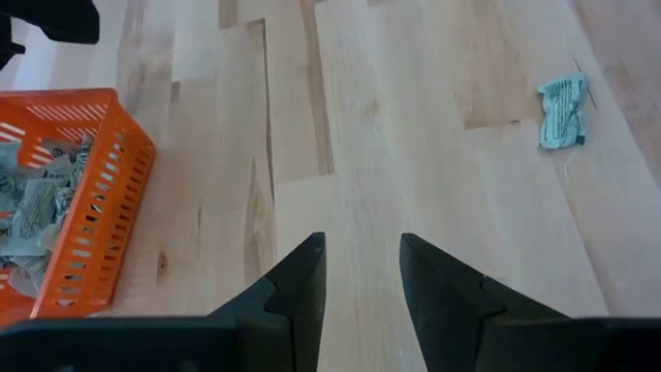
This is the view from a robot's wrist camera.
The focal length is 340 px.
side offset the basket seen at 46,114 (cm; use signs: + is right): -22.2
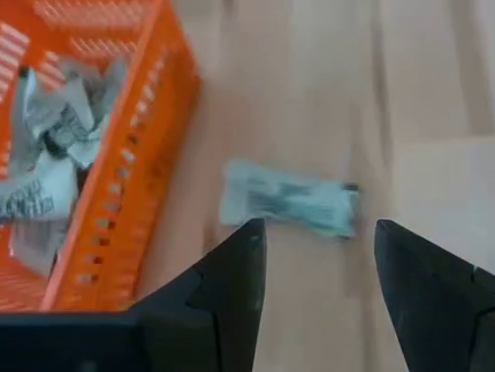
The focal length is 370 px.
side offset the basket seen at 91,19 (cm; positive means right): -10.9
